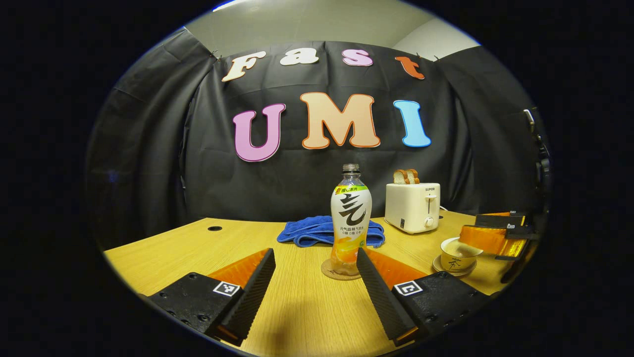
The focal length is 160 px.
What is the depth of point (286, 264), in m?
0.26
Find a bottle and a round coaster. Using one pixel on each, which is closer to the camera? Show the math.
Bottle: at (350, 199), depth ≈ 21.6 cm
Round coaster: at (327, 268), depth ≈ 24.1 cm
Compare the depths: 21.6 < 24.1
Answer: bottle
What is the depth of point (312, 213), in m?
0.74
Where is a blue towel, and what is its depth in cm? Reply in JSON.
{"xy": [309, 231], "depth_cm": 39.6}
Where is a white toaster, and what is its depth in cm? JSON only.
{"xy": [412, 200], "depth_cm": 40.7}
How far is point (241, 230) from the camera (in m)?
0.48
